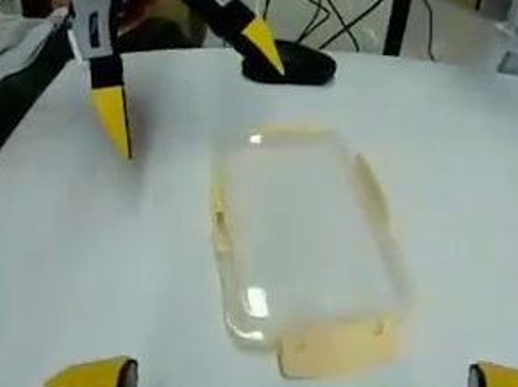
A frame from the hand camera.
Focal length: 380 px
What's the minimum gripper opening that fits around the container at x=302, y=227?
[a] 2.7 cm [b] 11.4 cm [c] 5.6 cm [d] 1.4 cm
b
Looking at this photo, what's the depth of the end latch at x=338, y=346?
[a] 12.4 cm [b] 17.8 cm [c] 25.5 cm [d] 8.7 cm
b
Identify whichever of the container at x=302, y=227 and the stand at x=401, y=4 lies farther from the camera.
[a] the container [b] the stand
b
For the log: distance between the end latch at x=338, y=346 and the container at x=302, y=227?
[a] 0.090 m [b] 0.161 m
a
